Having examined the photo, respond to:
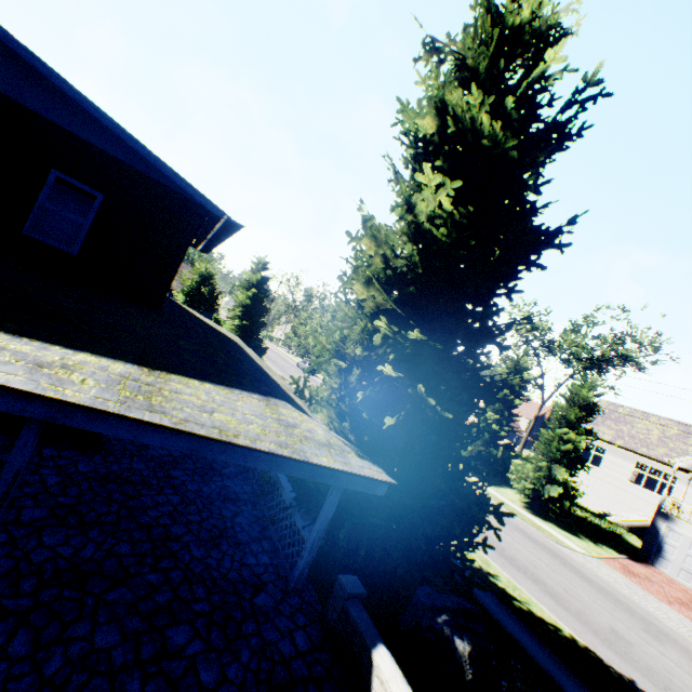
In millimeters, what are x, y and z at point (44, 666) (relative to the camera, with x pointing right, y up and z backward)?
(-3641, -3876, -4184)

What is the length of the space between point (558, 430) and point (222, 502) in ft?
79.8

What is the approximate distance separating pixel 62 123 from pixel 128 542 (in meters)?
9.04

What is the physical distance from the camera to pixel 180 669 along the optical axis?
480 cm

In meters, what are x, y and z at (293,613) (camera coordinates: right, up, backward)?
(-1.00, -5.12, -6.62)

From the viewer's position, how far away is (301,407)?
29.3 feet

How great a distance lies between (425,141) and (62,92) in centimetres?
817

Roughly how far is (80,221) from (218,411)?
20.2ft

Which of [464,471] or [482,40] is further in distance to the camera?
[464,471]

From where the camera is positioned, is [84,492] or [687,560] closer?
[84,492]

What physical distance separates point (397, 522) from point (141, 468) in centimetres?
678

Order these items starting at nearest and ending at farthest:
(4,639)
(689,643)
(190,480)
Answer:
1. (4,639)
2. (190,480)
3. (689,643)

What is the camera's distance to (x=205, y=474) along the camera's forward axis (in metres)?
10.3

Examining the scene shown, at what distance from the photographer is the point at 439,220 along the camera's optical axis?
7906 mm

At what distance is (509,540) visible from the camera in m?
16.6

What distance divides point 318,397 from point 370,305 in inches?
102

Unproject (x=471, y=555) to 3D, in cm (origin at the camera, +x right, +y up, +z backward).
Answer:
(462, -768, -1270)

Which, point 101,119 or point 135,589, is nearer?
point 135,589

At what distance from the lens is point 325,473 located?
6367mm

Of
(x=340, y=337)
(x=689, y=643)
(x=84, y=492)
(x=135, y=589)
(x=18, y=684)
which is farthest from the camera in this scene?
(x=340, y=337)

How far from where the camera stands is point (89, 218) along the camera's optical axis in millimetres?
8219

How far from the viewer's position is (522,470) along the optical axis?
1003 inches

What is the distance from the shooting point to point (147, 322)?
8000mm
